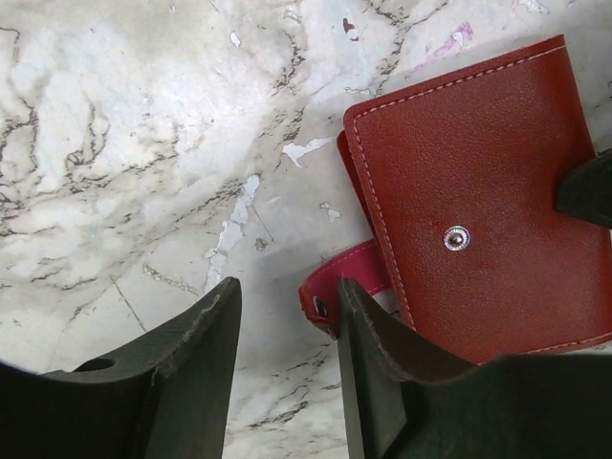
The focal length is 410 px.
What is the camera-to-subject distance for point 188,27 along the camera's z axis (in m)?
0.145

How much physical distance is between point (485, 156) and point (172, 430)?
4.64 inches

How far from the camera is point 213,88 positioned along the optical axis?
0.150 meters

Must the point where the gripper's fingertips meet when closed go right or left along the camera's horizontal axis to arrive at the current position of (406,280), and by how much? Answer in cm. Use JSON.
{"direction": "right", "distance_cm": 4.1}

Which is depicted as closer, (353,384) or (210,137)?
(353,384)

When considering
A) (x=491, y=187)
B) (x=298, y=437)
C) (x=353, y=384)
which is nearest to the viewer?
(x=353, y=384)

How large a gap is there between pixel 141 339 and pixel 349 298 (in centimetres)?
5.8

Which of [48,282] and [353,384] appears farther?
[48,282]

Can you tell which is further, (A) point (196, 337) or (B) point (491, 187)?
(B) point (491, 187)

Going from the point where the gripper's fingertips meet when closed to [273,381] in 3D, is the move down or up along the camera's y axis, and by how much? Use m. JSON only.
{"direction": "down", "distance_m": 0.046}

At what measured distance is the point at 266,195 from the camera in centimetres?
15.9

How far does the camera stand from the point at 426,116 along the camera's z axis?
0.132 metres

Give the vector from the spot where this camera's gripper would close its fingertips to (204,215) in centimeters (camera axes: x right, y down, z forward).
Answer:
(-3.4, -2.6, 1.4)

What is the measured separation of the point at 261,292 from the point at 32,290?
100mm

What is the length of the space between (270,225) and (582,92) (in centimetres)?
12.0

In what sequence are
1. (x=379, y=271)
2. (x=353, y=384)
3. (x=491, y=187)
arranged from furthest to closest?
(x=379, y=271)
(x=491, y=187)
(x=353, y=384)

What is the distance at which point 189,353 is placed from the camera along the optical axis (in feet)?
0.275

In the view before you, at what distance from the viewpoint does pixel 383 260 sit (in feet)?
0.519

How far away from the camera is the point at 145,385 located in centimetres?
6.2

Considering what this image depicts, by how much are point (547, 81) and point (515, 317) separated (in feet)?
0.260

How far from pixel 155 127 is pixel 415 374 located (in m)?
0.131

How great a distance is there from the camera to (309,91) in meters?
0.148

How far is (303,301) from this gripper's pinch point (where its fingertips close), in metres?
0.013

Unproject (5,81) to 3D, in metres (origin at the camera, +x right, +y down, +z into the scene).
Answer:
(-0.112, -0.055, 0.155)

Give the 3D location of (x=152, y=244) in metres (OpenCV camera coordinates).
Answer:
(-0.062, 0.006, 0.168)

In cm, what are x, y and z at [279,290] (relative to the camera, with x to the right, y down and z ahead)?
(-1.1, 2.5, 16.9)

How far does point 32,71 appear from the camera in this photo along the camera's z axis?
0.153 meters
